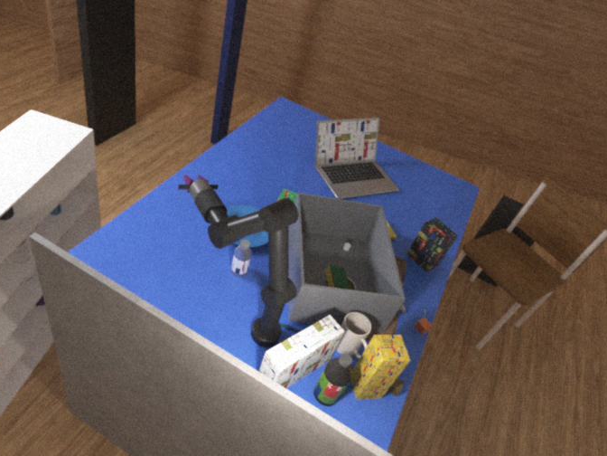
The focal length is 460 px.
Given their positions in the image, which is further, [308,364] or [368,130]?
[368,130]

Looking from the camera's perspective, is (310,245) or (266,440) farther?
(310,245)

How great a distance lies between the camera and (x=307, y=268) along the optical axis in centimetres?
155.7

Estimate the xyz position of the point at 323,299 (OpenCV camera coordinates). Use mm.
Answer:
(57, 201, 1321)

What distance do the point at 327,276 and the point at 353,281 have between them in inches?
4.74

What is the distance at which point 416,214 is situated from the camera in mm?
1920

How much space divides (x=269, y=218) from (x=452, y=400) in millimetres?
1850

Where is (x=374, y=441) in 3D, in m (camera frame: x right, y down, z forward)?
(0.179, 0.541, 1.189)

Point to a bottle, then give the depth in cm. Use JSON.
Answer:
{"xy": [333, 380], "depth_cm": 114.2}

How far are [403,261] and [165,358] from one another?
89.8 cm

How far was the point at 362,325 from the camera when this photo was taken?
1.35 metres

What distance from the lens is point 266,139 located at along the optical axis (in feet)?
6.75

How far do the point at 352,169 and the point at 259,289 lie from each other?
0.81 meters

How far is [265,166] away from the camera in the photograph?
191.2 centimetres

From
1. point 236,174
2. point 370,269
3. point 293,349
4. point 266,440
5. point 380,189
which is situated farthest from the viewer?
point 380,189

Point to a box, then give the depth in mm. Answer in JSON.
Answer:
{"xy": [431, 244], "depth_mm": 1630}

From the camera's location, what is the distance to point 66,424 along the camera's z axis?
1.88 m

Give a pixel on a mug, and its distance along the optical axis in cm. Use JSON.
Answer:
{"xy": [351, 339], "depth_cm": 129.6}

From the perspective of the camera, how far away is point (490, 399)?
2491mm

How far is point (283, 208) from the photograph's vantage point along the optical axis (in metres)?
1.06
